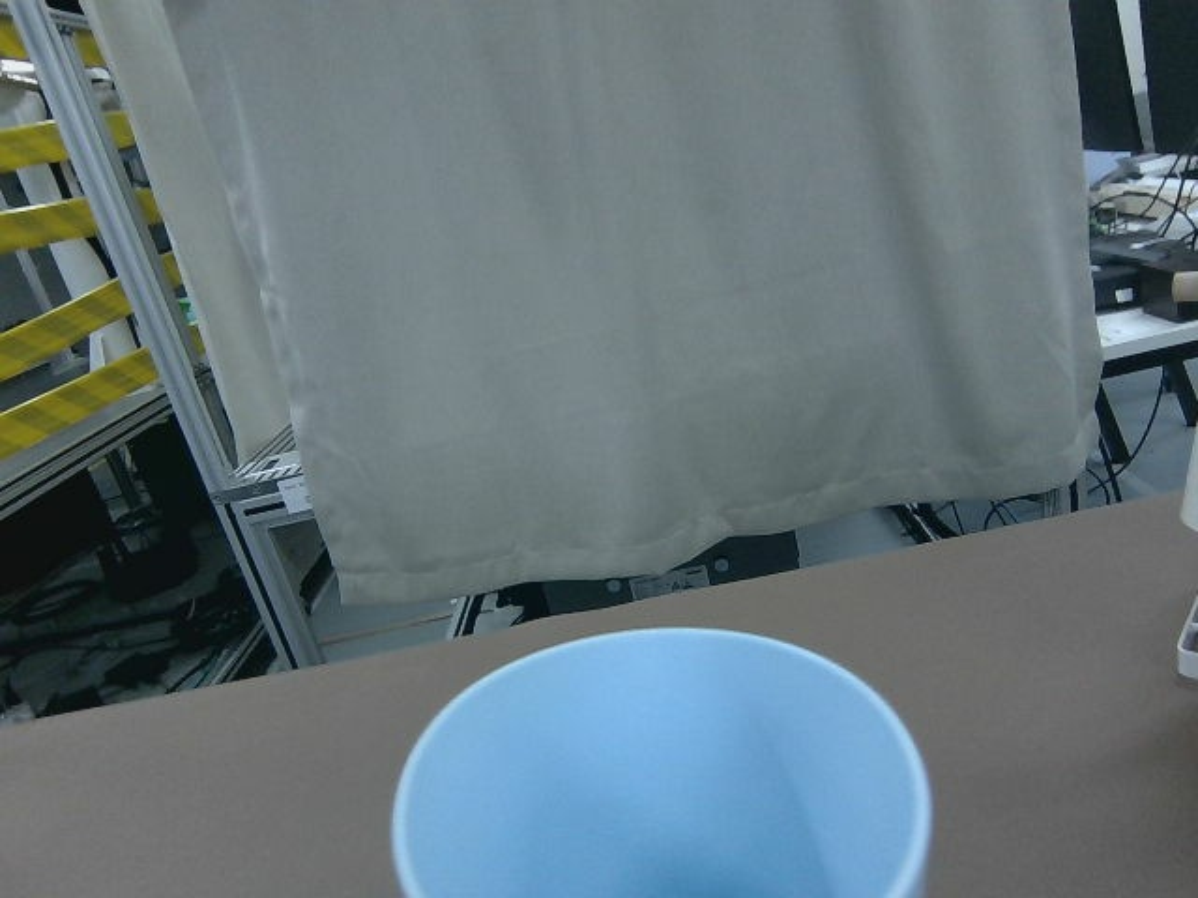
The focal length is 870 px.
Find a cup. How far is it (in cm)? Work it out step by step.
Location: (820, 796)
Endpoints: (407, 763), (921, 763)
Size in pixels = 921 - 407 = 514 px
True size ≈ 9.2 cm
Distance = focal length * true size / size in pixels = 870 * 9.2 / 514 = 15.6 cm
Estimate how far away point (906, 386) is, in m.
1.129
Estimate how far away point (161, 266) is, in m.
1.206
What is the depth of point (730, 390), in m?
1.139
